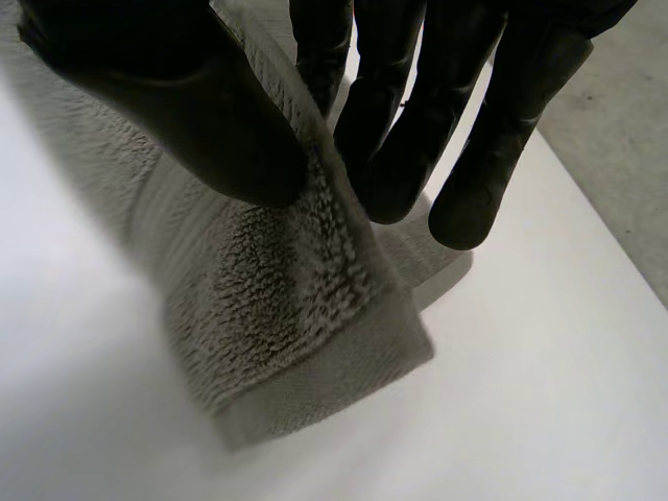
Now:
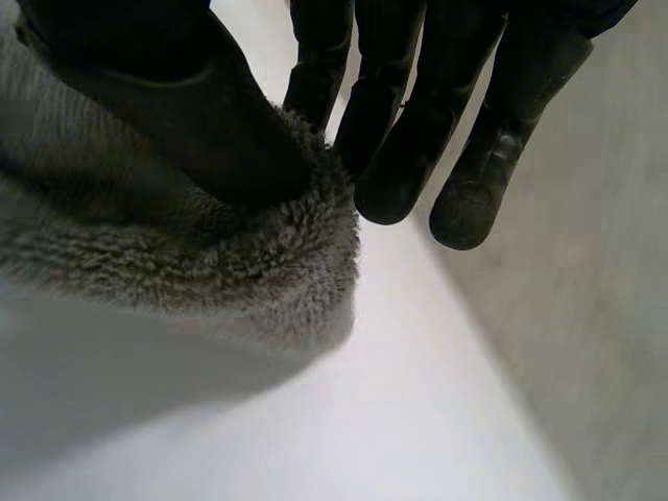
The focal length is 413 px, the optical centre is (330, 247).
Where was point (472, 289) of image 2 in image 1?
[563, 128]
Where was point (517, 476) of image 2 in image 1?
[601, 287]
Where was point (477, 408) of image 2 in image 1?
[559, 230]
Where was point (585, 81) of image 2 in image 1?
out of view
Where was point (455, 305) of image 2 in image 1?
[544, 146]
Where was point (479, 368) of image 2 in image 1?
[568, 201]
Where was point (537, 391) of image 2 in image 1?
[636, 219]
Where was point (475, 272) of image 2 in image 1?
[565, 110]
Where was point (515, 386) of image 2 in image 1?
[612, 217]
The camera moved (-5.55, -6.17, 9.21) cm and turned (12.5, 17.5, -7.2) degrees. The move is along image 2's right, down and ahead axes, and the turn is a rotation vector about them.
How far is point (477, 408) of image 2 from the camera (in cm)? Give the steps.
Match in image 1: (559, 230)
Lens distortion: small
Without the rotation = (559, 230) rotated by (-12.5, -17.5, 7.2) degrees = (412, 337)
Shift in y = 337 - 408 = -71 px
Pixels from centre = 337 - 247 = 90 px
Depth = (focal length * move down - pixels from centre * move ahead) / shift = (413 * (-6.17) - 90 * 9.21) / (-71) = (-2548.21 - 828.9) / (-71) = -3377.11 / (-71) = 47.6 cm
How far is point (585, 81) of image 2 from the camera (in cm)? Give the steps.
Match in image 1: out of view, so can't triangulate
Estimated depth: about 52.5 cm
